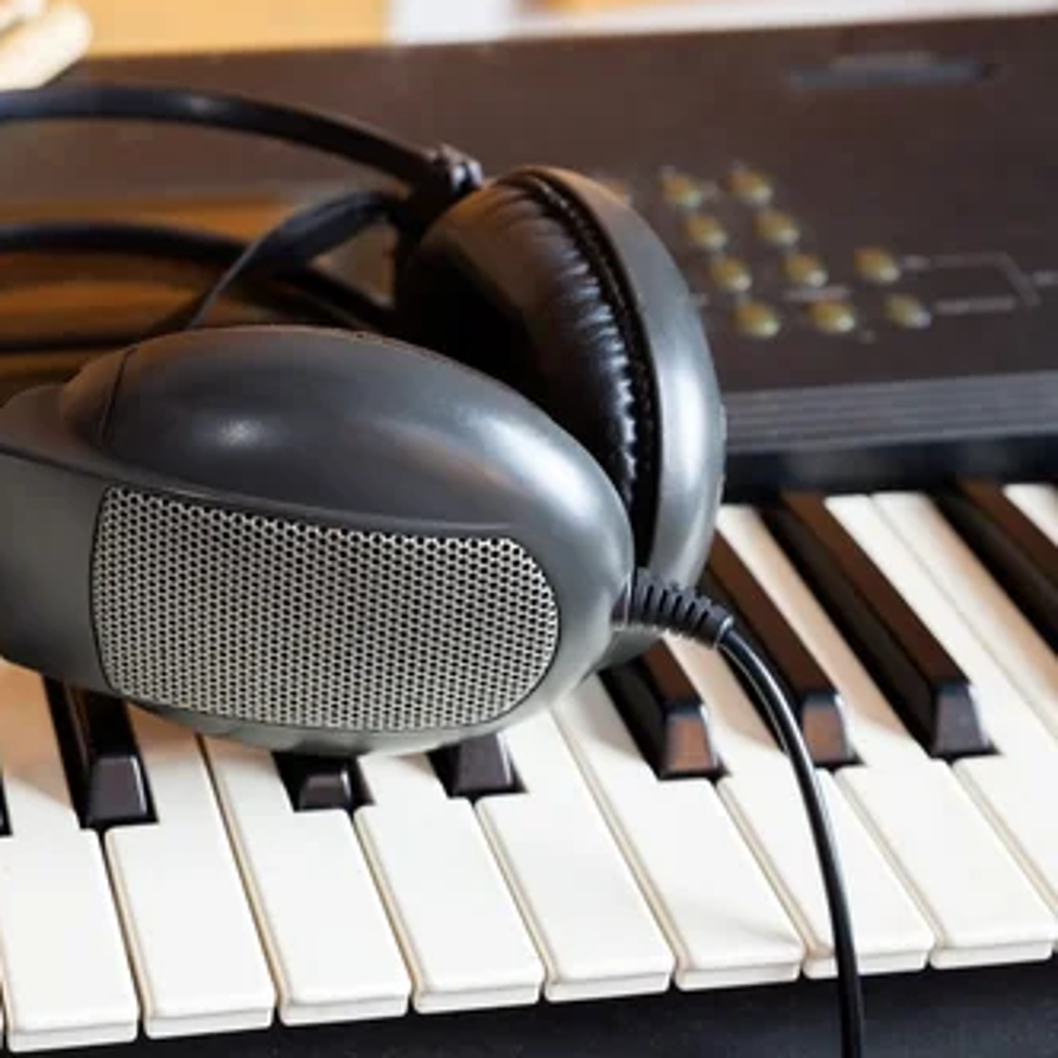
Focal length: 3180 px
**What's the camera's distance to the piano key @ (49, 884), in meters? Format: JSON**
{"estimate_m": 0.57}

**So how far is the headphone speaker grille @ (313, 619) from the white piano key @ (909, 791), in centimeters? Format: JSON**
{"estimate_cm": 14}

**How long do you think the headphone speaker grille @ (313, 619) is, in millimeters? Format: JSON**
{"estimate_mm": 80}

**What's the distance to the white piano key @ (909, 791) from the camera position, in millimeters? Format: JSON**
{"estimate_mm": 600}

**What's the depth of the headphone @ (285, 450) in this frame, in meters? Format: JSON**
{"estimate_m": 0.53}

